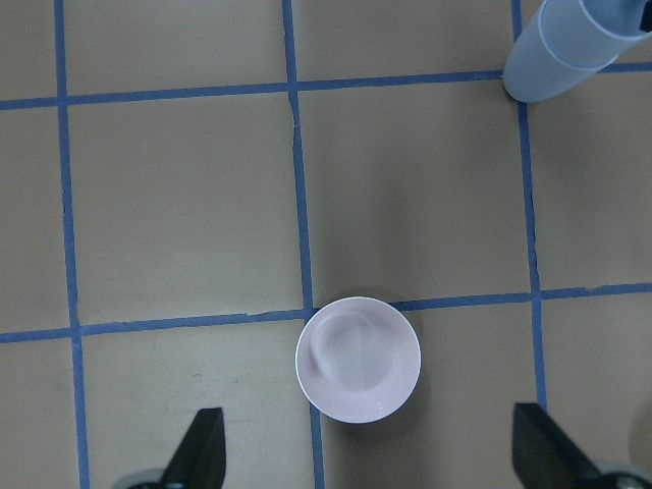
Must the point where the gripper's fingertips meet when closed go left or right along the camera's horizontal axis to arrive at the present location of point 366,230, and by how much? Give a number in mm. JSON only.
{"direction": "right", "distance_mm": 27}

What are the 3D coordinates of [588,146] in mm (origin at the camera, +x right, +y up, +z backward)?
(278, 107, -505)

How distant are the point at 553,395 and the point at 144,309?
439 mm

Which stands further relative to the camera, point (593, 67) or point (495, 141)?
point (495, 141)

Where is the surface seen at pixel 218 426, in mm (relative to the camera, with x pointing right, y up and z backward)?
(-32, -53, -139)

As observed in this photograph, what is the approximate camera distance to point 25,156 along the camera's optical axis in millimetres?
489

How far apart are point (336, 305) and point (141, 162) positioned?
251 mm

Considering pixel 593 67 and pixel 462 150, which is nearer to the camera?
pixel 593 67

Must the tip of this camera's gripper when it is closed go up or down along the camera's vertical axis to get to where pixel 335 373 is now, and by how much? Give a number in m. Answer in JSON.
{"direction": "down", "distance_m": 0.074}

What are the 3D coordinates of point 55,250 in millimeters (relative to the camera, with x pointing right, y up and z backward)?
(-282, -4, -488)

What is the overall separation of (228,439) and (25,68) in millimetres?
440

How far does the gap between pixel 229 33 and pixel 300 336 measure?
327 mm

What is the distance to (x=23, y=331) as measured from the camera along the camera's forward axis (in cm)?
48.5

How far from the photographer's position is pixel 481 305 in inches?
19.63

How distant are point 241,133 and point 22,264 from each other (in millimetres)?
263

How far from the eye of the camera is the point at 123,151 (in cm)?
49.2

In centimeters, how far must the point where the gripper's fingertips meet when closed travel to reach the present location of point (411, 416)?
36.2

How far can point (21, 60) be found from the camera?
0.491 meters

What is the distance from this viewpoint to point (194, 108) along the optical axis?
1.623ft

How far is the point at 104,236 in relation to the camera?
489 mm

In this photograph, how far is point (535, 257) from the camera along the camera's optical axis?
0.502 m

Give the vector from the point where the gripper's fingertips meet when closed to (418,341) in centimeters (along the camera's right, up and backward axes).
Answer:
(8.1, -4.3, -33.6)

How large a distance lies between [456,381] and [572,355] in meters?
0.126

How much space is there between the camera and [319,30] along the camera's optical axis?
50.0cm
